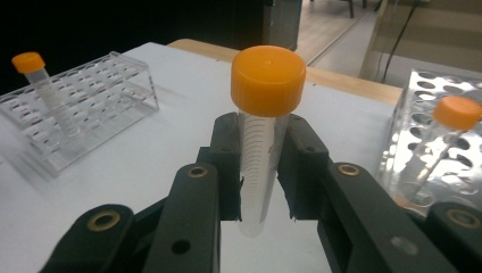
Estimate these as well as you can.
Operator: Pulling a string tight with the orange cap @ [268, 69] as the anchor and the orange-capped tube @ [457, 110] as the far end, which way does it stretch in the image, left or right?
Robot: Right
Operator: With zero at the image's left edge, would a horizontal ruler reading at the orange cap @ [268, 69] exceed one at the orange-capped tube?
Robot: No
Operator: A rangefinder aimed at the orange cap @ [268, 69] accidentally measured the orange-capped tube instead. Is the resulting reading for the orange cap @ [268, 69] too high or too low?
Robot: Too high
